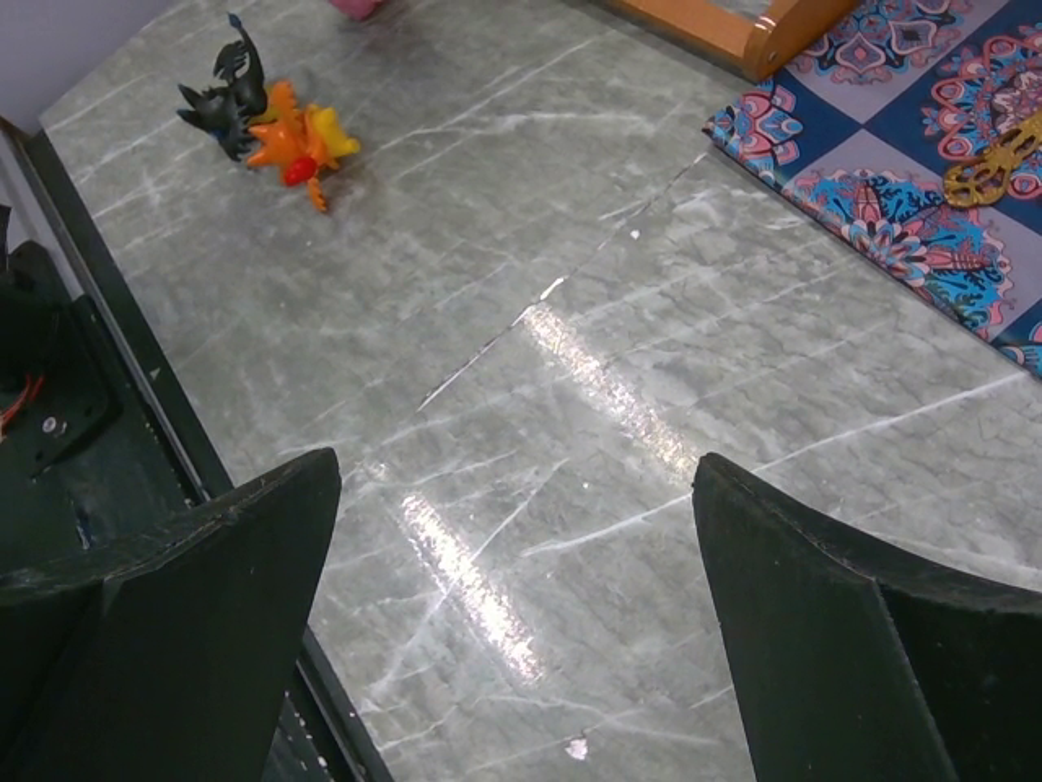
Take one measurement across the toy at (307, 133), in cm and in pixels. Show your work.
Real size: about 5.1 cm
Opposite edges: (281, 176), (323, 108)
Size in the image = sqrt((323 - 281)^2 + (176 - 108)^2) = 80 px
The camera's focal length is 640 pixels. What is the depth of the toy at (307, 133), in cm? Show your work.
Depth = focal length * real size / size in the image = 640 * 5.1 / 80 = 40.8 cm
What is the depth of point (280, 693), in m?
0.117
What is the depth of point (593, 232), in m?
0.347
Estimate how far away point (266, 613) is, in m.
0.111
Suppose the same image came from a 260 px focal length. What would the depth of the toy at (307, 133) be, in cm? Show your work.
Depth = focal length * real size / size in the image = 260 * 5.1 / 80 = 16.6 cm
